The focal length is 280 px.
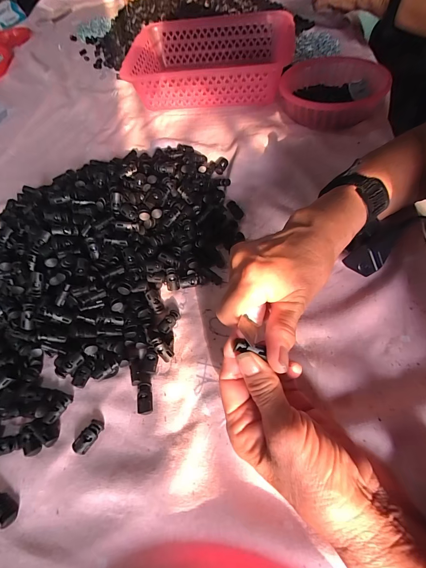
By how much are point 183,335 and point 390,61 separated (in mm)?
709

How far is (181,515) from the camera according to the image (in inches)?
8.28

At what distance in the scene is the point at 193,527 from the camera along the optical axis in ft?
0.68

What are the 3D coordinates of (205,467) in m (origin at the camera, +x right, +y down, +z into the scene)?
(-0.006, 0.150, 0.229)

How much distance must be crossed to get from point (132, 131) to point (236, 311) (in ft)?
1.50

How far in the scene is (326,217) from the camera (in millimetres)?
252

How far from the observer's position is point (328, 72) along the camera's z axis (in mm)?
502

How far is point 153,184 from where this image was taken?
1.200 ft

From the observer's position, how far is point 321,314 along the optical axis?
0.29 m

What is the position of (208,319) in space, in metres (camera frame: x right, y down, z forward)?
(-0.005, 0.038, 0.301)

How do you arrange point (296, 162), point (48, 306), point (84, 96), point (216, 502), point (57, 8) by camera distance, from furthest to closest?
point (57, 8)
point (84, 96)
point (296, 162)
point (48, 306)
point (216, 502)

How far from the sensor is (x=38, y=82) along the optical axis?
666 millimetres

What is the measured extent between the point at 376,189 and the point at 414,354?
0.16 meters

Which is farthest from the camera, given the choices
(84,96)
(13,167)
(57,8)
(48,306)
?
(57,8)

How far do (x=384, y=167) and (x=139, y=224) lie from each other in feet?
0.90

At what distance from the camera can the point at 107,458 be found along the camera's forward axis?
24.0 centimetres

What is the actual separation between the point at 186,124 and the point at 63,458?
53.8cm

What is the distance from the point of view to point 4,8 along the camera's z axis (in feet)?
3.01

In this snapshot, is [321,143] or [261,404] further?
[321,143]

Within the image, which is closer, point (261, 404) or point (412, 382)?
point (261, 404)

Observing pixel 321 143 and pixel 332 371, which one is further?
pixel 321 143

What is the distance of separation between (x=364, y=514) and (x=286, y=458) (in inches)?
1.95

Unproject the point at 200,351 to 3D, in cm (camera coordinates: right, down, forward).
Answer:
(-1.2, 6.8, 28.4)
